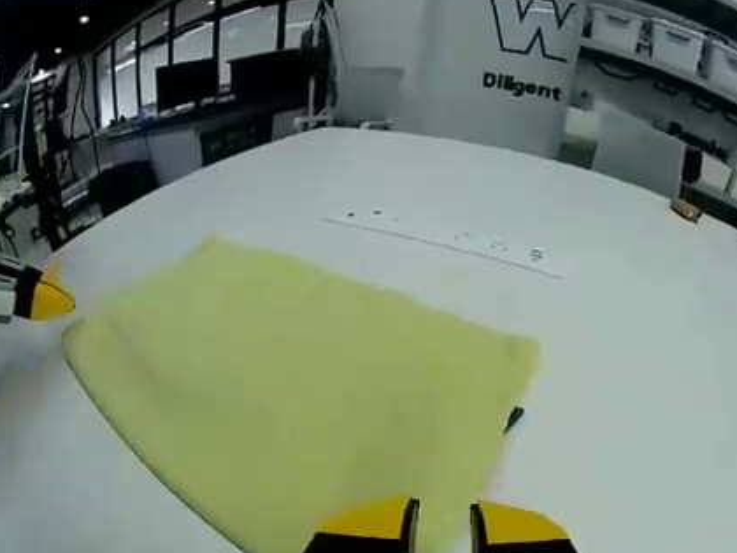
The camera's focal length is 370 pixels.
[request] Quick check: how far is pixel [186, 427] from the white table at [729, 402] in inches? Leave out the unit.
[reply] 16.3
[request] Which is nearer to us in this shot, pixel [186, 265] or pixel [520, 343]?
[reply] pixel [520, 343]
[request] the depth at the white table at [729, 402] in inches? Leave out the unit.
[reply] 7.2
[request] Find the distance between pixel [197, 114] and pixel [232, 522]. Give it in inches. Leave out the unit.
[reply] 100.5
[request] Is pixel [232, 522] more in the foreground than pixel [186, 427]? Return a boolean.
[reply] True
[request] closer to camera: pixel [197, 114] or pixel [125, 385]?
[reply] pixel [125, 385]
